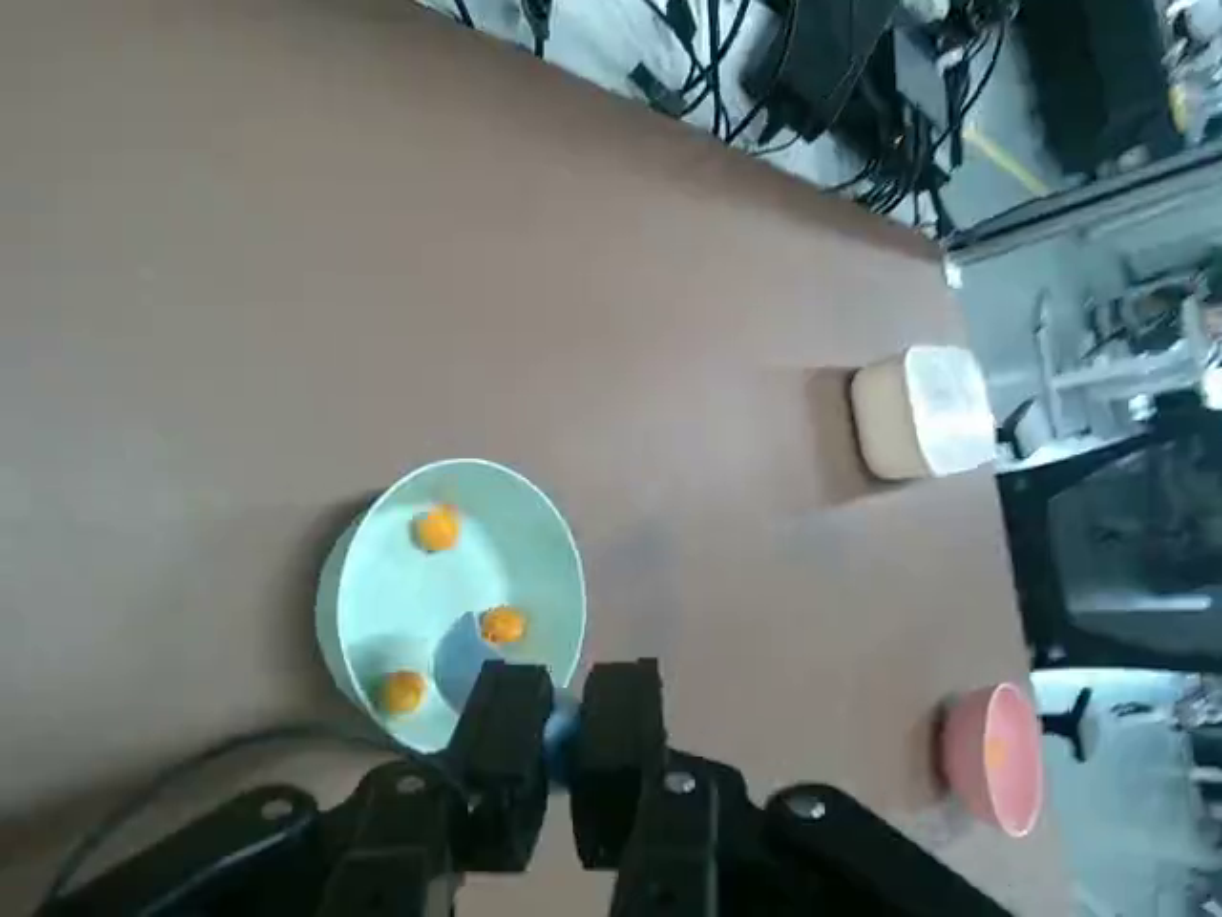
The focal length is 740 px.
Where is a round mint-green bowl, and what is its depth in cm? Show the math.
Location: (392, 597)
Opposite edges: (325, 661), (572, 537)
Size in the image = √((572 - 325)² + (661 - 537)²) = 276 px
True size ≈ 11.9 cm
Depth = focal length · true size / size in the image = 740 · 11.9 / 276 = 31.9 cm
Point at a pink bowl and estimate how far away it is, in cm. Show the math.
Location: (974, 749)
Opposite edges: (987, 689), (994, 825)
Size in the image = √((994 - 987)² + (825 - 689)²) = 136 px
True size ≈ 11.6 cm
Depth = focal length · true size / size in the image = 740 · 11.6 / 136 = 63.1 cm
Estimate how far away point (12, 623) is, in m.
0.230
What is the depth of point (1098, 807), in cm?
381.1
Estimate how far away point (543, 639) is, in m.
0.347
